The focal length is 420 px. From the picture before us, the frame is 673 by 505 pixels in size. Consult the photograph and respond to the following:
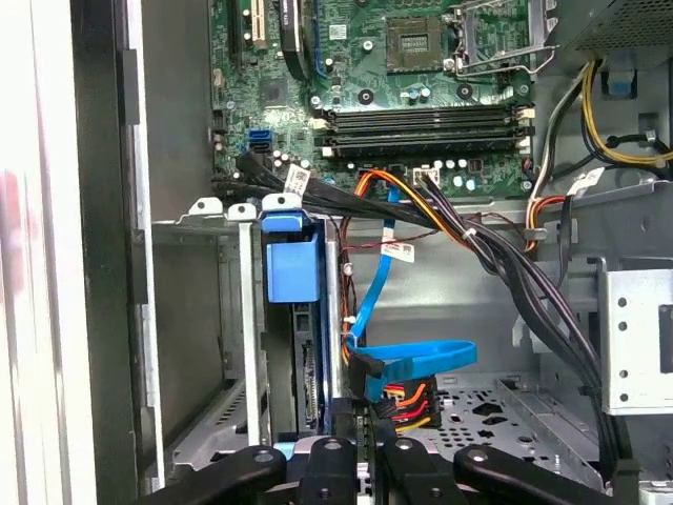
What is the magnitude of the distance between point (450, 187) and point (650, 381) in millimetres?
184

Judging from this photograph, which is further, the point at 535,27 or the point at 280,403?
the point at 535,27

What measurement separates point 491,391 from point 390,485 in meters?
0.25

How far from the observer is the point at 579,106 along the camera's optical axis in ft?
1.03

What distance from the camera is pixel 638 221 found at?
201 mm

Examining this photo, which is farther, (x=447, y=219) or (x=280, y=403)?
(x=447, y=219)

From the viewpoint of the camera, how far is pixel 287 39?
0.26 metres

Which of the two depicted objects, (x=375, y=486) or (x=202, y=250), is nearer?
(x=375, y=486)

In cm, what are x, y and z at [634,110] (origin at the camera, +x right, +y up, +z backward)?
(23.3, 11.3, -31.9)

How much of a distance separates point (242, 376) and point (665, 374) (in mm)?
277

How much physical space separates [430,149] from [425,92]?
0.149 ft

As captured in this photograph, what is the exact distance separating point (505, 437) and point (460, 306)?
11.3 cm

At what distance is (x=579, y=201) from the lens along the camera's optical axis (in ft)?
0.80

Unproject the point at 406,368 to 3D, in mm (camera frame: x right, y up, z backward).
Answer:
(27, -42, -156)

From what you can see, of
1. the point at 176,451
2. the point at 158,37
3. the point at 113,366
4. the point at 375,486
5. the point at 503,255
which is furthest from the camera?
the point at 503,255

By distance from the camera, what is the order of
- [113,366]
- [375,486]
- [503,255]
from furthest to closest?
[503,255] > [113,366] > [375,486]

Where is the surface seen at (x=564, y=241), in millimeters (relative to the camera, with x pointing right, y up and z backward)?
(138, 9, -248)

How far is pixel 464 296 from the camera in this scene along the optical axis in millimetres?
336

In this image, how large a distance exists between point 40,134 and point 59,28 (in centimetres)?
9.1

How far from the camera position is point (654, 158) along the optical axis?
26.4 centimetres

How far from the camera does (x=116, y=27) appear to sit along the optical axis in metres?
0.17

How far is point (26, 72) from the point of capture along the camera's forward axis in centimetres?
35.6

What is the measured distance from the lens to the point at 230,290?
0.34m
